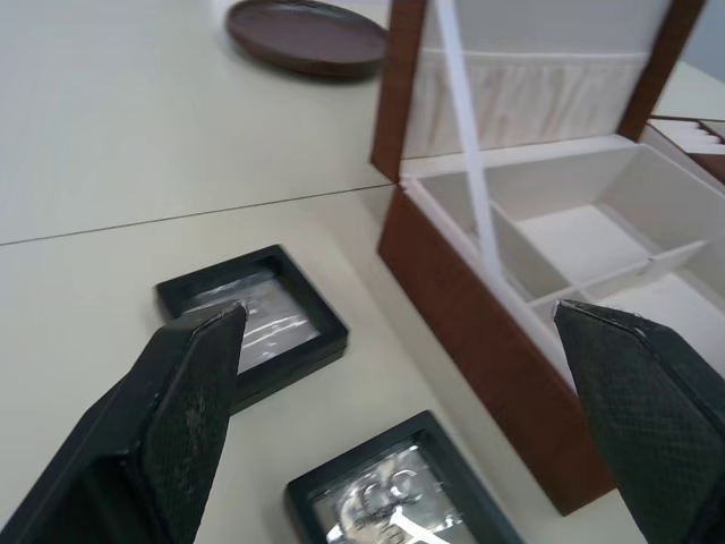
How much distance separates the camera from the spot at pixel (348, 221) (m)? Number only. 0.299
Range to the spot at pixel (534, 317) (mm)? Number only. 182
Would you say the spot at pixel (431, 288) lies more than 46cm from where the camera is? no
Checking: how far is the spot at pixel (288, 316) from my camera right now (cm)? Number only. 22.1
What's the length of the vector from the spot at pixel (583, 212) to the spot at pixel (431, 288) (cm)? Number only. 18.8
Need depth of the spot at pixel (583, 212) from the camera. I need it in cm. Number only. 35.0
